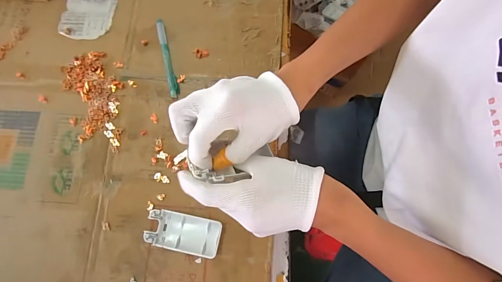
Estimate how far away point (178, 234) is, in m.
0.386
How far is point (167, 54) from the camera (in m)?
0.448
